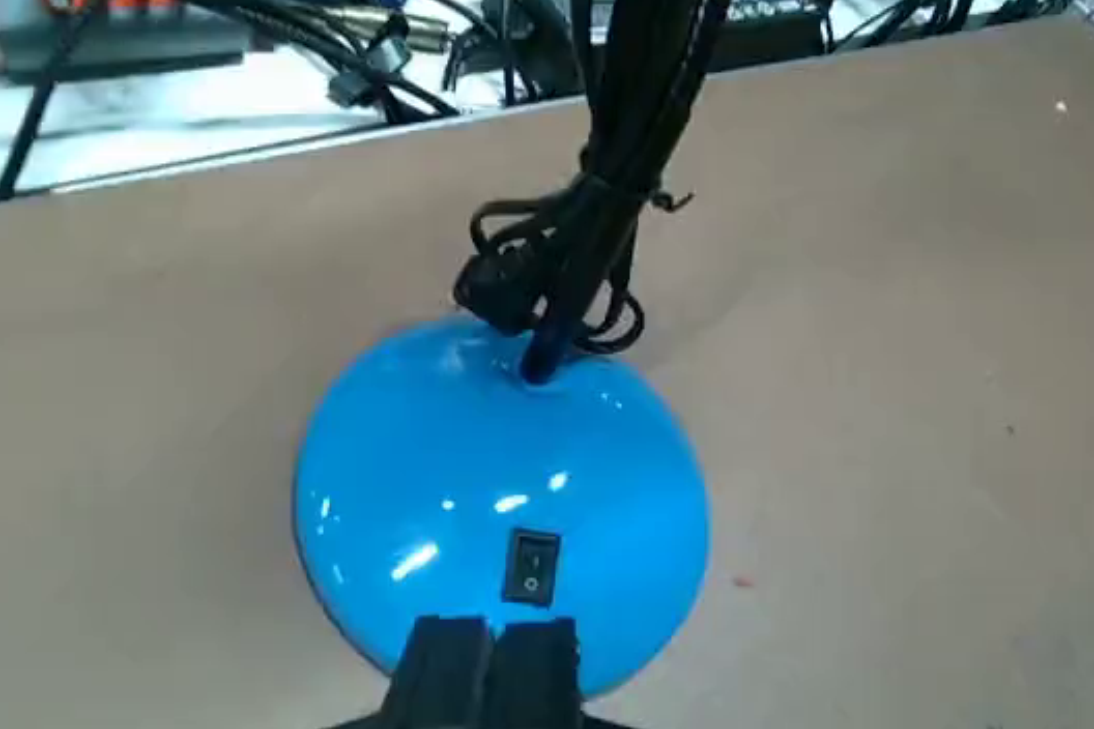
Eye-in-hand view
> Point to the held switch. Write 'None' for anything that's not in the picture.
None
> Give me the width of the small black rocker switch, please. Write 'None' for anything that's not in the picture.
14 mm
